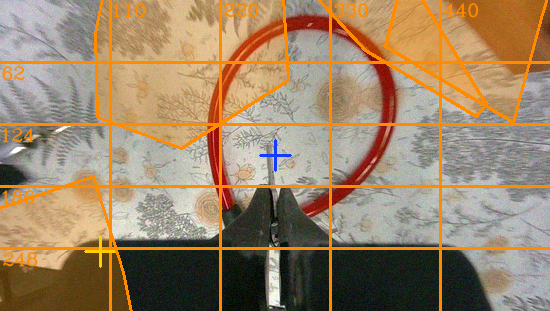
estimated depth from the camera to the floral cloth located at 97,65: 11.2 inches
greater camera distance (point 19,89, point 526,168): point 19,89
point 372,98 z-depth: 10.3 inches
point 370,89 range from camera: 10.3 inches
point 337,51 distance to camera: 10.1 inches
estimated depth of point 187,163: 11.6 inches
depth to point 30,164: 12.5 inches
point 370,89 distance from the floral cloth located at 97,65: 10.8 inches
